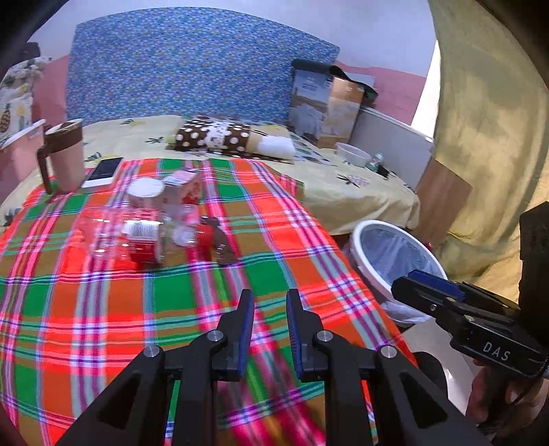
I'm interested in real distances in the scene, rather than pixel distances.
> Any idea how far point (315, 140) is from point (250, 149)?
66.4 centimetres
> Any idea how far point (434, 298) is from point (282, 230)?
23.0 centimetres
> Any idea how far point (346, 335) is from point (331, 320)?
2.3 centimetres
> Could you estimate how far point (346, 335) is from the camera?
20.0 centimetres
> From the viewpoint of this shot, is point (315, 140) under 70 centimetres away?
no
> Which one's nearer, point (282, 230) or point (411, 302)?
point (411, 302)
